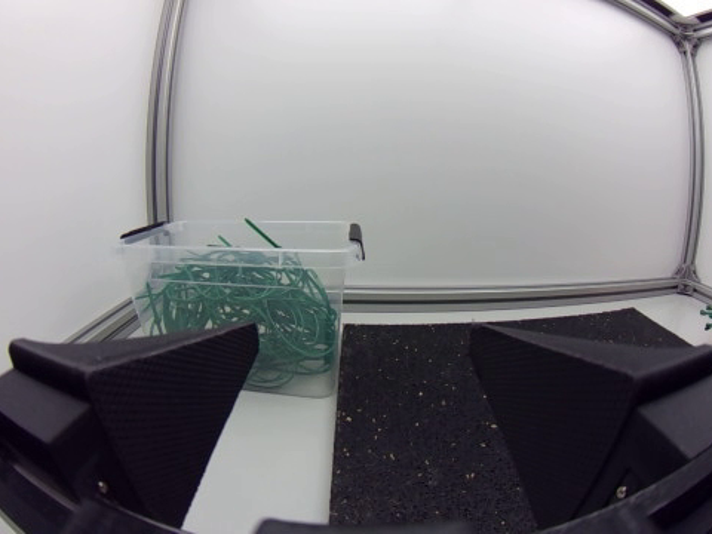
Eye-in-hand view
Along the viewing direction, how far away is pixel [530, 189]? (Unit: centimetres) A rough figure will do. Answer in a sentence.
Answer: The camera is separated from pixel [530, 189] by 60 centimeters.
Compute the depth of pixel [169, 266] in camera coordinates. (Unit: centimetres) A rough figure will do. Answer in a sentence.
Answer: Pixel [169, 266] sits 31 centimeters from the camera.
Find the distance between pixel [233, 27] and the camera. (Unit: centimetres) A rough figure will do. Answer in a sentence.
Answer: Pixel [233, 27] is at a depth of 51 centimeters.
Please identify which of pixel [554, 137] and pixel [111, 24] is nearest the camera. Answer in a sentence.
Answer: Between pixel [554, 137] and pixel [111, 24], the one that comes first in depth is pixel [111, 24].
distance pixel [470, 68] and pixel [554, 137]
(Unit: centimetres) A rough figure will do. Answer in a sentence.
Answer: The 3D distance between pixel [470, 68] and pixel [554, 137] comes to 22 centimeters.
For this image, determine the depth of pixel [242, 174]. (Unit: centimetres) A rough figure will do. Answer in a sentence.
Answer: The range from the camera to pixel [242, 174] is 60 centimeters.
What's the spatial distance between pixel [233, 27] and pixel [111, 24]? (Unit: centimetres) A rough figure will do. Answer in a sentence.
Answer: A straight line from pixel [233, 27] to pixel [111, 24] would be 26 centimeters long.
